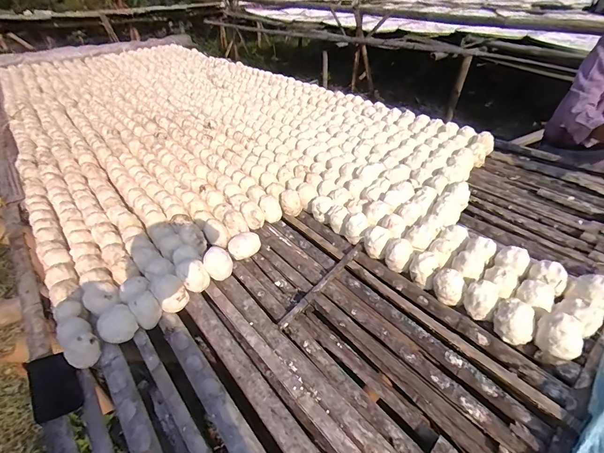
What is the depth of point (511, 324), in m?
0.719
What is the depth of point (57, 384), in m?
0.709
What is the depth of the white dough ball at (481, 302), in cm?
80.8
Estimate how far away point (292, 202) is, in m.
1.167
